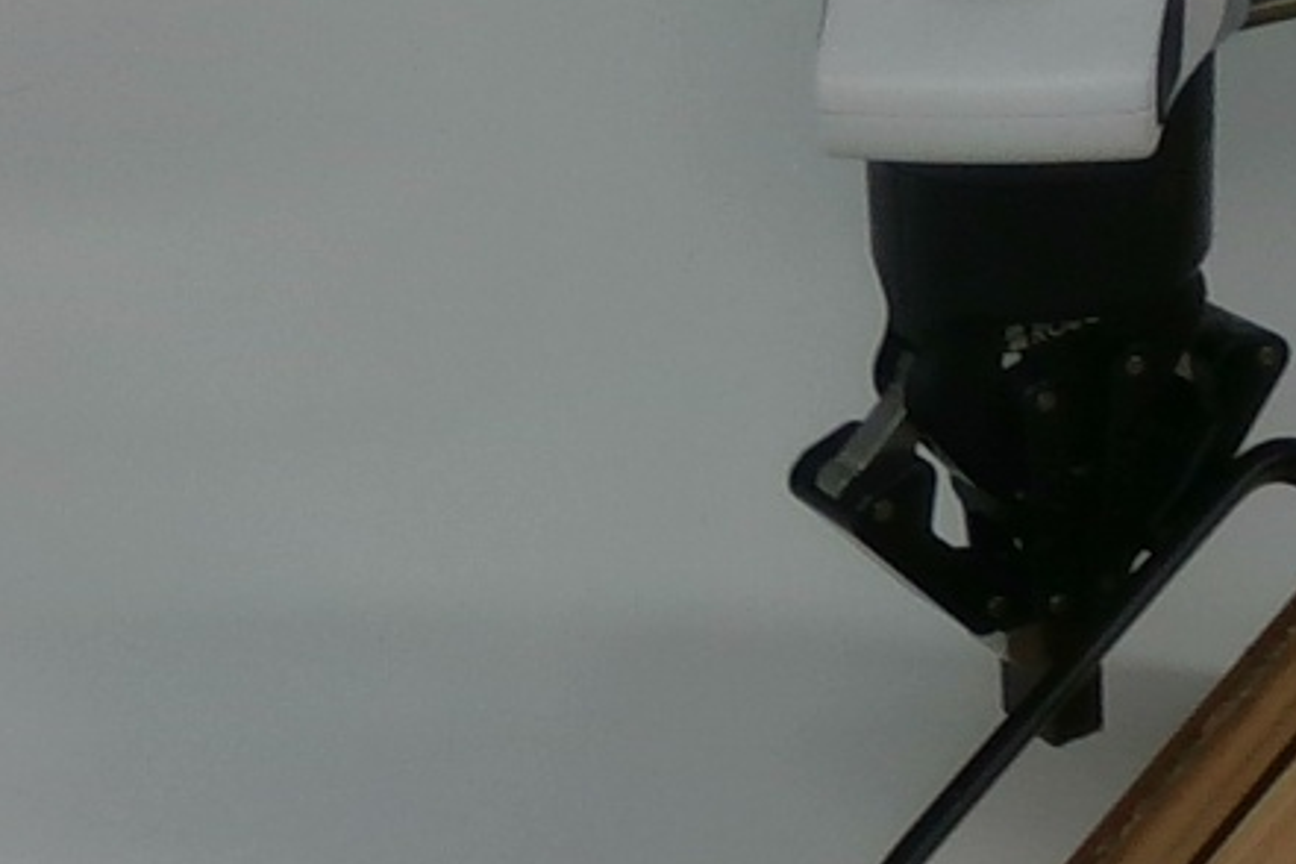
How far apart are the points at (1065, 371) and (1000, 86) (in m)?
0.126
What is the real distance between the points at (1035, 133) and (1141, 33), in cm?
2.6
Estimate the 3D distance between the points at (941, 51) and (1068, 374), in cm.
12.9
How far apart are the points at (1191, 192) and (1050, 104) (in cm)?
8.8
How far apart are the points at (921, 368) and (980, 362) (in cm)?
1.4
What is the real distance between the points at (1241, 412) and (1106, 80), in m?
0.170
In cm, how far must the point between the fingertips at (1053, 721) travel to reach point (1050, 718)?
1.2
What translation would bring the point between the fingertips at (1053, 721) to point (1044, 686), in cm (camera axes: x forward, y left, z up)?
-1.6, 0.5, 1.0
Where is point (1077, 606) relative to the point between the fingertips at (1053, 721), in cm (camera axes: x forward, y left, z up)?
-2.2, -0.1, 3.0
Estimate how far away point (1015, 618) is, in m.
0.616
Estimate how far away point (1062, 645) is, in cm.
62.2
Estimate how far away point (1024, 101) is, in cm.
47.7
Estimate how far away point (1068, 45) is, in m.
0.476
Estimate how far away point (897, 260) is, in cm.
56.8
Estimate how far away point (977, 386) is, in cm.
57.7
